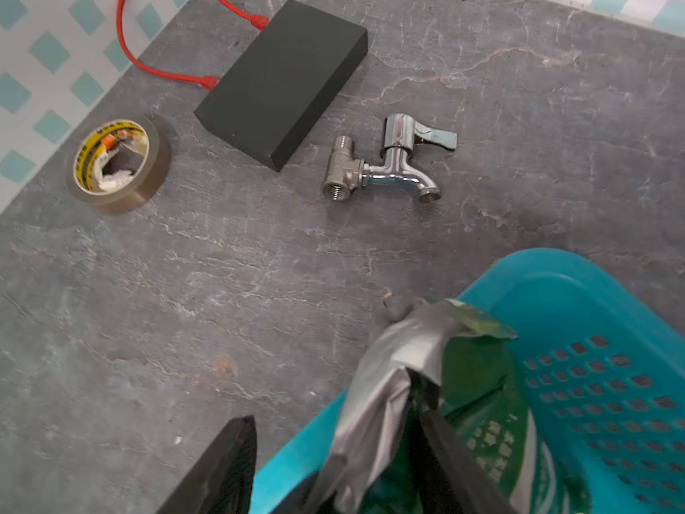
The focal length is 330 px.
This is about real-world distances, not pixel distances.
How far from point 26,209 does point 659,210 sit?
0.583 m

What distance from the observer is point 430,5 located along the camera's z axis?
354mm

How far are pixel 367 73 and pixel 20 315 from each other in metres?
0.397

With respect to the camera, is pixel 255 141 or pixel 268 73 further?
pixel 268 73

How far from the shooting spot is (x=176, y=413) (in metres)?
0.251

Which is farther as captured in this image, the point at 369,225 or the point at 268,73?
the point at 268,73

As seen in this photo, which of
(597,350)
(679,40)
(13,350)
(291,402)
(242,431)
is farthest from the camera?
(679,40)

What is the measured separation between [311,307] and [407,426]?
0.189m

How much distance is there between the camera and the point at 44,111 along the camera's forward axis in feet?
1.229

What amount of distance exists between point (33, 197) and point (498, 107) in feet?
1.567

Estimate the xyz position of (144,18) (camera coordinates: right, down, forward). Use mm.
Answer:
(-262, -294, 422)

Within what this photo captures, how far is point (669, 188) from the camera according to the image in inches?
10.42

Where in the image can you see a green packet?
(384, 378)

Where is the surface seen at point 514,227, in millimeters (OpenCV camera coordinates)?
(140, -22, 268)

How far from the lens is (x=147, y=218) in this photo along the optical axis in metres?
0.311

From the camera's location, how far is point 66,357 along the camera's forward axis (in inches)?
10.81

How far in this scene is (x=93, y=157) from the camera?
32.9 centimetres

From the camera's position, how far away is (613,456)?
0.192m
